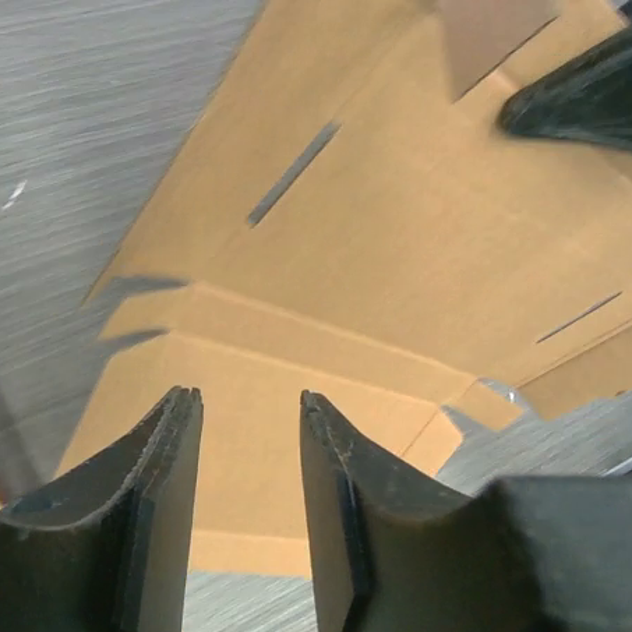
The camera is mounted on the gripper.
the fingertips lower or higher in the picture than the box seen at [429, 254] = Lower
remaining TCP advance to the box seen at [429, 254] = 9.4 cm
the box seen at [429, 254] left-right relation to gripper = Right
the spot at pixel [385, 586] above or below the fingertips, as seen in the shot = Below
